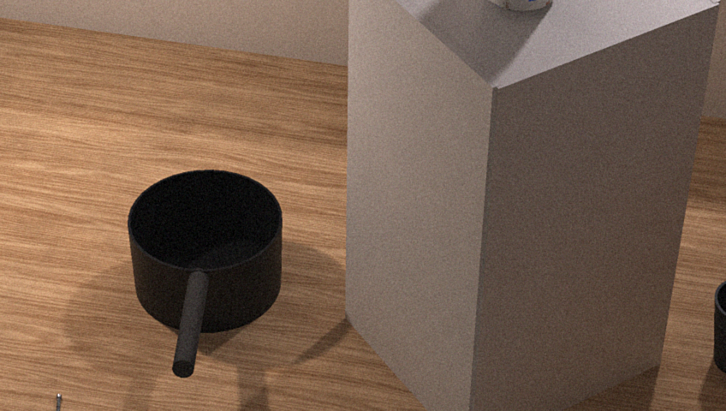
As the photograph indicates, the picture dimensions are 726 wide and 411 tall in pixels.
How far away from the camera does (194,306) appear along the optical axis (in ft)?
6.485

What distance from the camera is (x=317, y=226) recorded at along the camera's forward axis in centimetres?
223.6

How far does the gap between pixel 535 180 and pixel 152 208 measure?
0.557 metres

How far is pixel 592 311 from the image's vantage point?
1.942m

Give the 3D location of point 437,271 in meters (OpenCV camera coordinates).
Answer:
(0.074, 0.065, 1.880)

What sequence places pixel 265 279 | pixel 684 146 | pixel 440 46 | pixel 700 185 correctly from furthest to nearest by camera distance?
1. pixel 700 185
2. pixel 265 279
3. pixel 684 146
4. pixel 440 46

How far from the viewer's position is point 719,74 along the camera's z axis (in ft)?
7.750

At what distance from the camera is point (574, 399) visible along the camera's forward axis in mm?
2020

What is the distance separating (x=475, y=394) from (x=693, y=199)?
1.661ft

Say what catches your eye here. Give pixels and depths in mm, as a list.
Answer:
- pot [205, 238]: 2211 mm

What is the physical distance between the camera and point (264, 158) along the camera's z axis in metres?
2.330

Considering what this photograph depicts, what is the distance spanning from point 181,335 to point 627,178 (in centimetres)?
47.4

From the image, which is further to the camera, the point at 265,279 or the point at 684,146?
the point at 265,279

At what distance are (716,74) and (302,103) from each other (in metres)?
0.517

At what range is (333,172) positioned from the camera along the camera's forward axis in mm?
2312

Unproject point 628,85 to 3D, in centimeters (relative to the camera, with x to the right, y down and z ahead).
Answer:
(24.5, -11.1, 176.1)

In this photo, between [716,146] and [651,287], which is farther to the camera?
[716,146]

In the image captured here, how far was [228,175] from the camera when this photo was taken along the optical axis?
2161 millimetres
